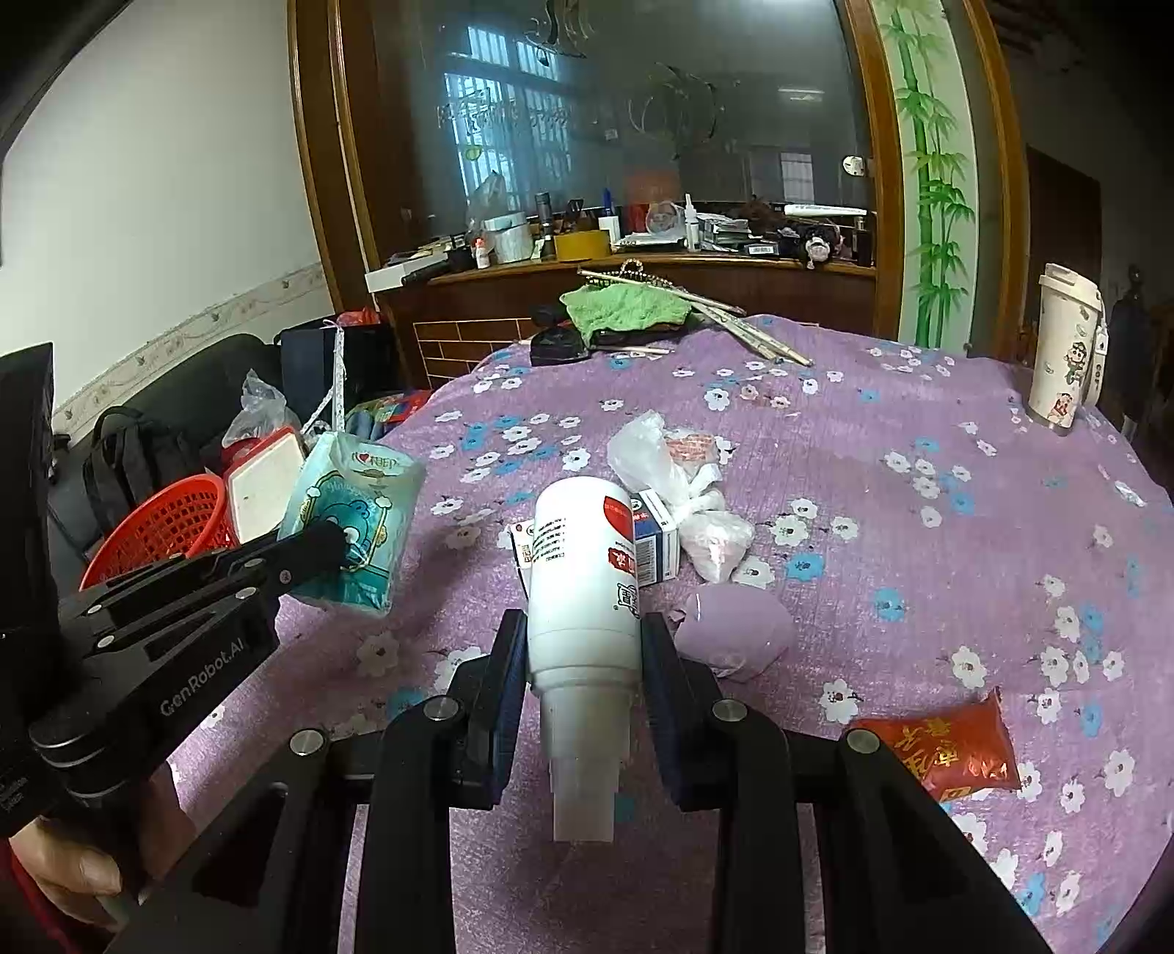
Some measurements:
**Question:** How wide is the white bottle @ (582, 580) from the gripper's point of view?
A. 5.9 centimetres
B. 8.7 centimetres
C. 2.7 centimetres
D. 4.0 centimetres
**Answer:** C

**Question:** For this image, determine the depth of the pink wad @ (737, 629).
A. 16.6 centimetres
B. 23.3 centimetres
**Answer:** A

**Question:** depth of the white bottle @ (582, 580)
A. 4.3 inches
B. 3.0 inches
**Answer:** A

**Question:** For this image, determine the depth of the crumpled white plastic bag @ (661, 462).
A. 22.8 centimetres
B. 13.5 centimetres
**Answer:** A

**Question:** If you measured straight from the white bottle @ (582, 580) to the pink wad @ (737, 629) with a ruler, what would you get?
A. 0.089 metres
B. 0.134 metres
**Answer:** A

